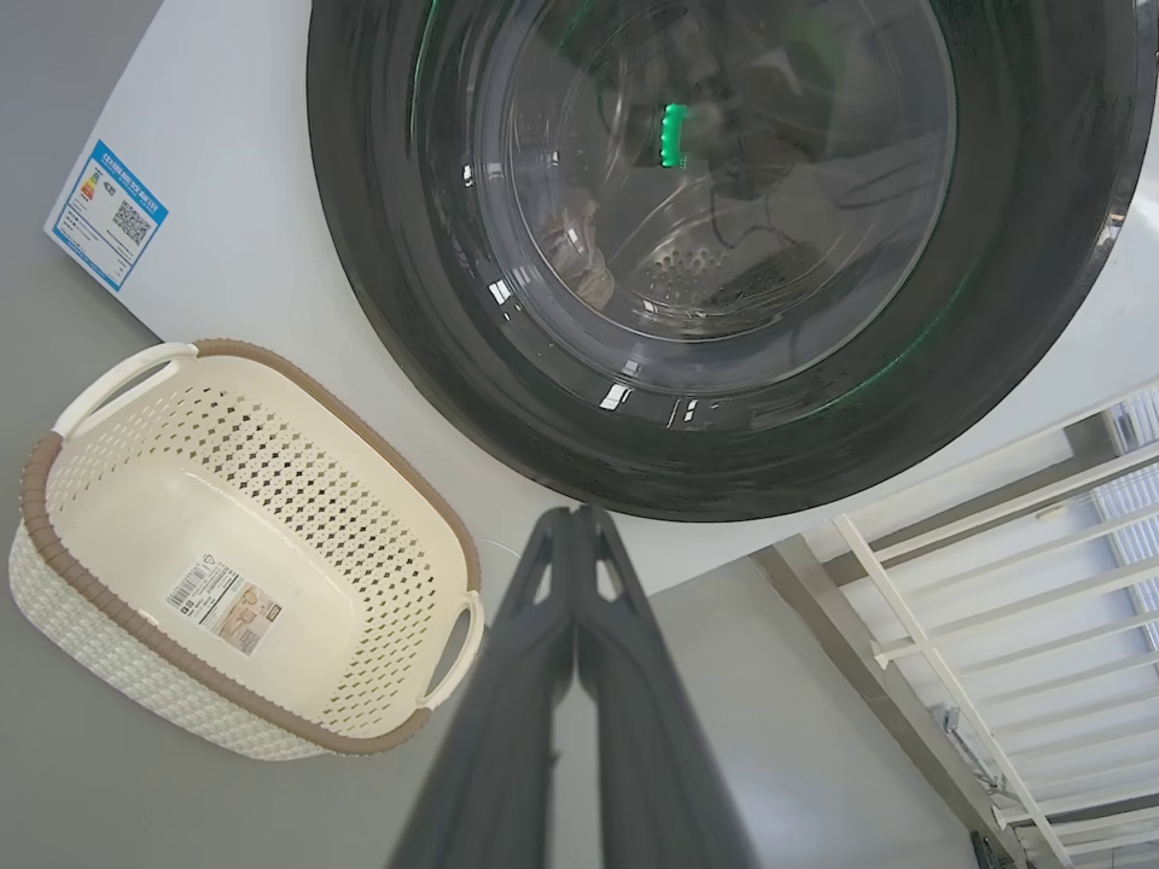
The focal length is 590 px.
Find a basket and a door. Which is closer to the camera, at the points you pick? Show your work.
Basket: at (240, 550), depth ≈ 47.4 cm
Door: at (1026, 303), depth ≈ 32.6 cm
Compare the depths: 32.6 < 47.4
Closer: door
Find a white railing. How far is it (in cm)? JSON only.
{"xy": [1026, 604], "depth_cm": 149.9}
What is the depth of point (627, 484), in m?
0.427
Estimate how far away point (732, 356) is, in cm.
41.6
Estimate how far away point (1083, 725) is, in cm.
155.9
